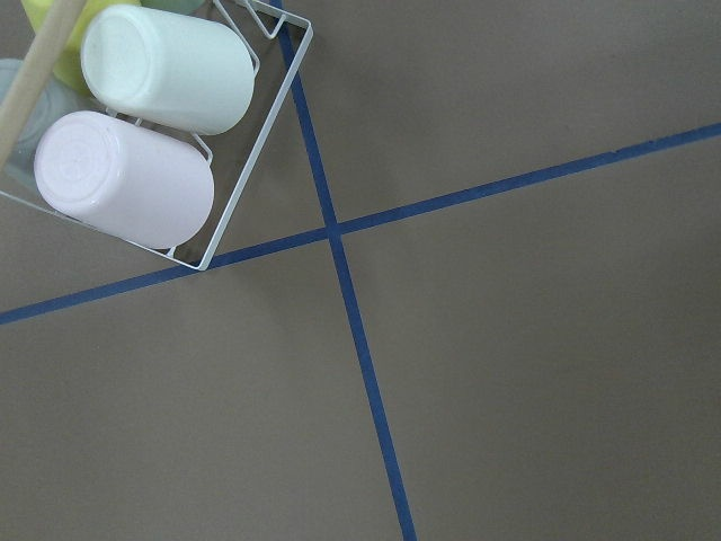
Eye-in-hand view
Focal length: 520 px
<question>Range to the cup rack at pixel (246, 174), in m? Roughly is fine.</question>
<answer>0.44 metres</answer>
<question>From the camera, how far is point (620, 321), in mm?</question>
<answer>406 millimetres</answer>
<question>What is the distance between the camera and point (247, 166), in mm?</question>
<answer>436 millimetres</answer>
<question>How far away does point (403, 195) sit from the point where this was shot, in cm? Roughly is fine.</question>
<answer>43 centimetres</answer>
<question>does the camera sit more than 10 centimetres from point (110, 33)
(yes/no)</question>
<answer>yes</answer>
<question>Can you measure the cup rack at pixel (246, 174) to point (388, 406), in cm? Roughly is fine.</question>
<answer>22 centimetres</answer>
